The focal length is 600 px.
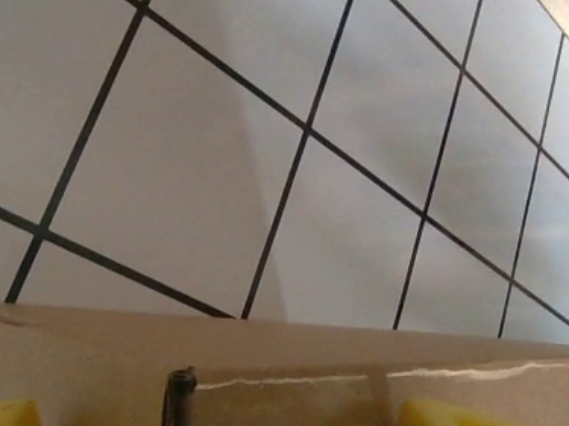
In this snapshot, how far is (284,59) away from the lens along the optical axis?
0.289m

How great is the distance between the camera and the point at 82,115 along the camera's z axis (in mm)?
220

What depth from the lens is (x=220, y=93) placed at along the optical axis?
26.3 centimetres

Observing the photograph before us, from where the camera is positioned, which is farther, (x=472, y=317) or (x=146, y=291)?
(x=472, y=317)

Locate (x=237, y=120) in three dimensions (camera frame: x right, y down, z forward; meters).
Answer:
(-0.021, -0.041, 0.269)

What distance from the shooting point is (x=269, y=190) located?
0.917 feet

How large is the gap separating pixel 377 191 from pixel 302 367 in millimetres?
250

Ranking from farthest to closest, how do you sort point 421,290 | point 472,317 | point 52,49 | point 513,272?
1. point 513,272
2. point 472,317
3. point 421,290
4. point 52,49

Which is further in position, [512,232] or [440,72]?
[512,232]

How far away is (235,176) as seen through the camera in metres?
0.267

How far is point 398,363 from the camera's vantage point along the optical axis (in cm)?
10.1

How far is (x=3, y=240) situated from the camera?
0.651 ft

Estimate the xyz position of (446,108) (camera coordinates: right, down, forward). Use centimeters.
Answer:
(9.6, -6.3, 37.3)

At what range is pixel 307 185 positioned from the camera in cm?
29.6

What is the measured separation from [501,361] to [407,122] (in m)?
0.245

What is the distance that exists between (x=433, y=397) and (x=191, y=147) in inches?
6.75

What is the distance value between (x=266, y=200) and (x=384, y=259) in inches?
3.44

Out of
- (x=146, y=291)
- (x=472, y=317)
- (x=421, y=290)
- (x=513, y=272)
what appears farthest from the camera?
(x=513, y=272)

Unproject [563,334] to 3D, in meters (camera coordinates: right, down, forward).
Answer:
(0.199, 0.087, 0.458)

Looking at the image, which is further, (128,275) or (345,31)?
(345,31)

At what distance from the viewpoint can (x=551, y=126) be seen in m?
0.457

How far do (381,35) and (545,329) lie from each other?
0.243 meters

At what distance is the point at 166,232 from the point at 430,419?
173mm
